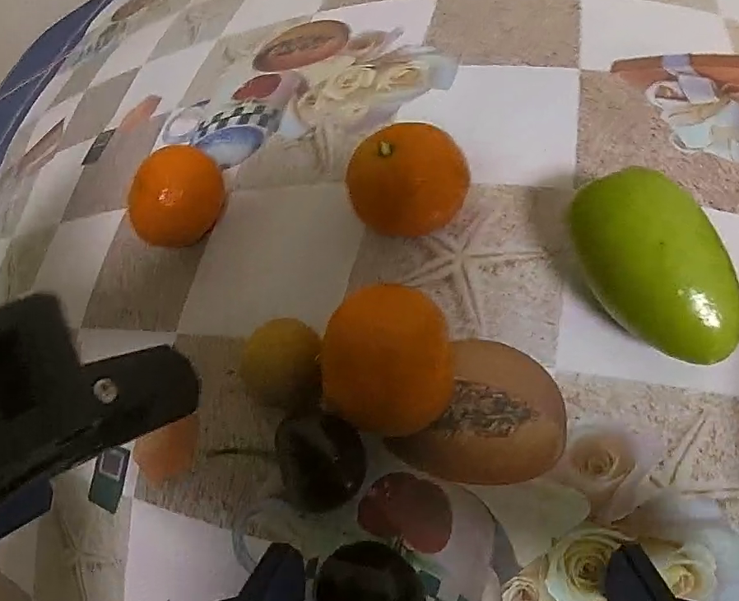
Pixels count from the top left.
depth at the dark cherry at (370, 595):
100 mm.
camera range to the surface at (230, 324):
171 mm.
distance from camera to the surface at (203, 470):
150 mm.
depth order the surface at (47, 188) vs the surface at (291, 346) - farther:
The surface at (47, 188).
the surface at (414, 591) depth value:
102 mm.
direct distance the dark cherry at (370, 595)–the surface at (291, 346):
67 mm.
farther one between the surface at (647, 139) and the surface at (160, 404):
The surface at (647, 139).
